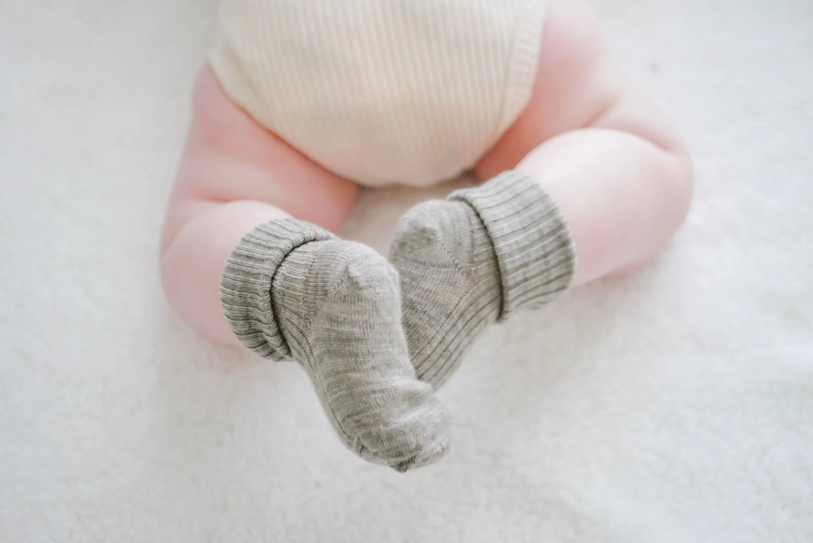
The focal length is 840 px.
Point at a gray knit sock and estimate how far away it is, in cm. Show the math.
Location: (337, 336)
Edge pixels: (254, 229), (435, 461)
Apparent span = sqrt((435 - 254)**2 + (461 - 229)**2) = 294 px
Actual span ~ 13.0 cm
Distance from the camera = focal length * actual span / apparent span = 840 * 13.0 / 294 = 37.1 cm
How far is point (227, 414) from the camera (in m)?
0.491
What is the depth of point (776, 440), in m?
0.461
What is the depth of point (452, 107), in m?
0.450
